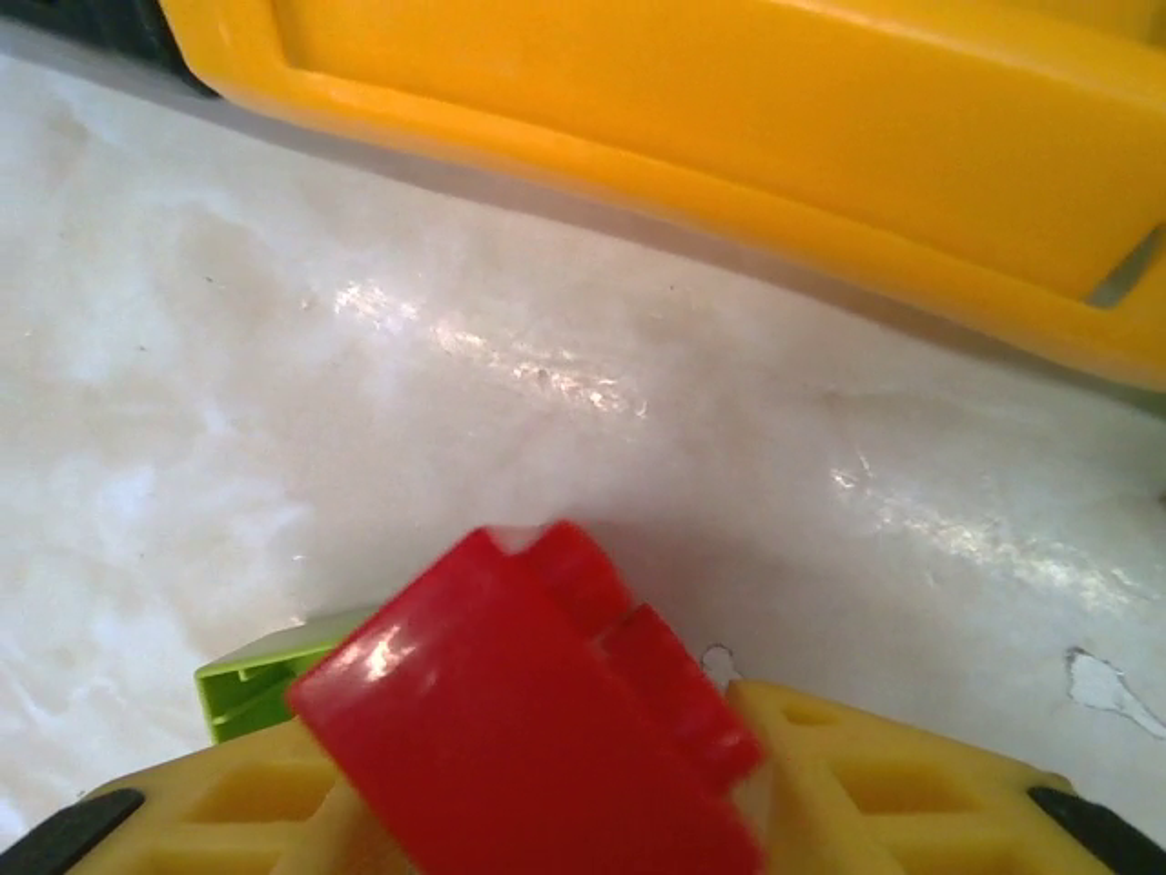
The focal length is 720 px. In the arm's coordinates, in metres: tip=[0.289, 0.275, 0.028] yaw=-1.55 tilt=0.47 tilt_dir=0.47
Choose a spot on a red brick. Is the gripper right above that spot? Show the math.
Red brick: at (529, 730)
Spot straight below the gripper: (588, 716)
Gap right in the image ≈ 0.002 m
Gap up in the image ≈ 0.013 m
Image right, in the arm's axes = (cos(yaw), sin(yaw)) = (cos(-1.55), sin(-1.55)) = (0.021, -1.000)
Image up, in the arm's axes = (-sin(yaw), cos(yaw)) = (1.000, 0.021)
Move = gap right × image right + gap up × image up = 0.002 × (0.021, -1.000) + 0.013 × (1.000, 0.021) = (0.013, -0.002) m
Goal = tip + move = (0.289, 0.275) + (0.013, -0.002) = (0.302, 0.273) m
Length of the move = √(0.013² + (-0.002)²) = 0.013 m
Lined up (within 0.02 m)? 0.013 < 0.02, so yes
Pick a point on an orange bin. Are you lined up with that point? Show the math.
Orange bin: at (729, 110)
Spot straight below the gripper: (588, 716)
Gap right in the image ≈ 0.018 m
Gap up in the image ≈ 0.068 m
Image right, in the arm's axes = (cos(yaw), sin(yaw)) = (cos(-1.55), sin(-1.55)) = (0.021, -1.000)
Image up, in the arm's axes = (-sin(yaw), cos(yaw)) = (1.000, 0.021)
Move = gap right × image right + gap up × image up = 0.018 × (0.021, -1.000) + 0.068 × (1.000, 0.021) = (0.068, -0.017) m
Goal = tip + move = (0.289, 0.275) + (0.068, -0.017) = (0.357, 0.258) m
Length of the move = √(0.068² + (-0.017)²) = 0.070 m
Lined up (within 0.02 m)? 0.070 ≥ 0.02, so no
